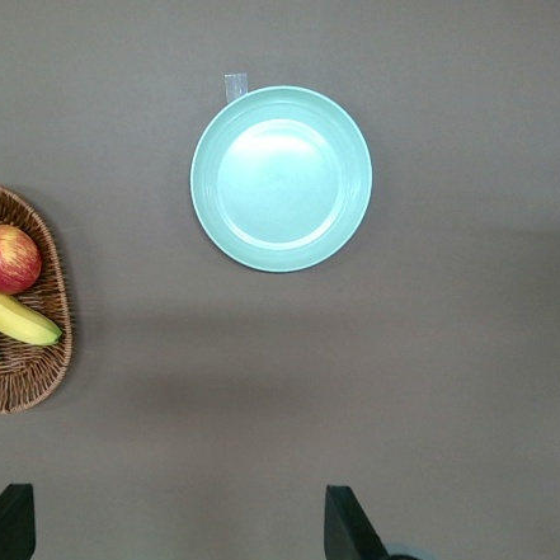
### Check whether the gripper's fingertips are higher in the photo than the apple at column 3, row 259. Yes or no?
No

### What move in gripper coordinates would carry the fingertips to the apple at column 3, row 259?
Left by 208 mm / up by 84 mm / forward by 354 mm

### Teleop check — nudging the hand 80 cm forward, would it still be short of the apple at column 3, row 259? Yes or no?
No

